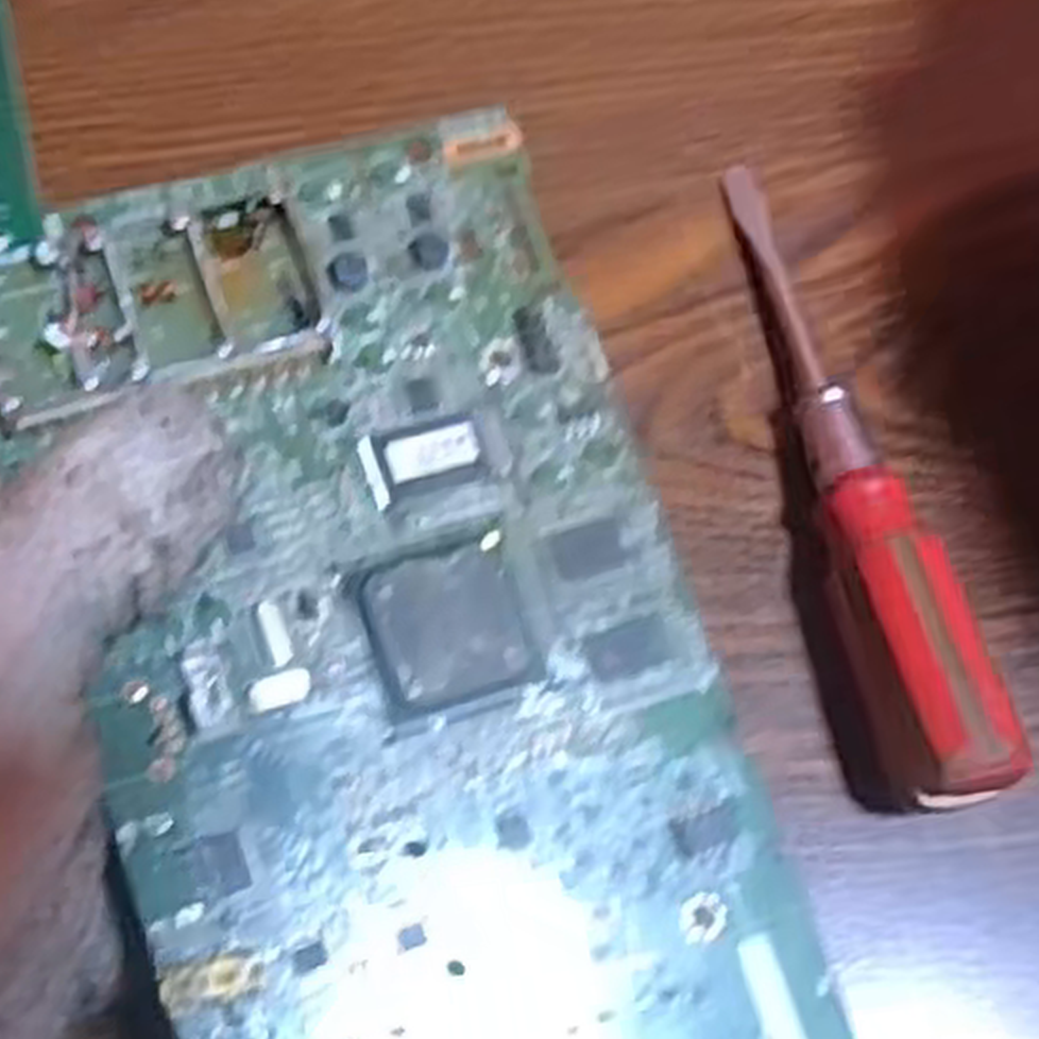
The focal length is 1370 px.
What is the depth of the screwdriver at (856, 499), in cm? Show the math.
Opposite edges: (722, 178), (986, 800)
Real size parallel to the image plane ≈ 13.2 cm
Apparent size = √((986 − 722)² + (800 − 178)²) = 676 px
Distance from the camera = focal length × real size ÷ apparent size = 1370 × 13.2 ÷ 676 = 26.8 cm
